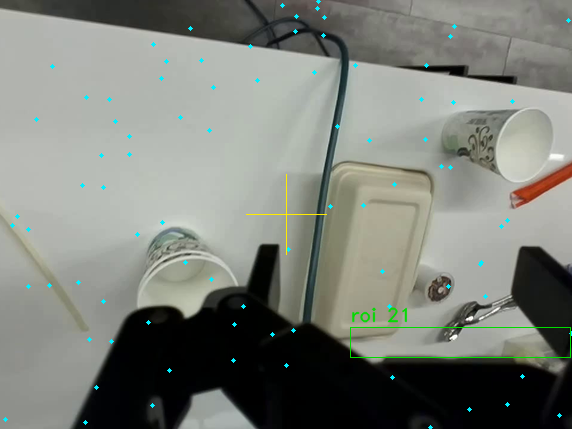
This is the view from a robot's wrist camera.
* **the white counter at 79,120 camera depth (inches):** 17.0
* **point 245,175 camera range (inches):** 19.6
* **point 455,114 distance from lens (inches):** 22.4
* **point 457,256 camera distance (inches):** 25.4
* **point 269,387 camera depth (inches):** 3.8
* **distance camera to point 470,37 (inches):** 59.4
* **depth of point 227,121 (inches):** 18.7
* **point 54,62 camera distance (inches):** 16.3
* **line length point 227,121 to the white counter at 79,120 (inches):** 5.6
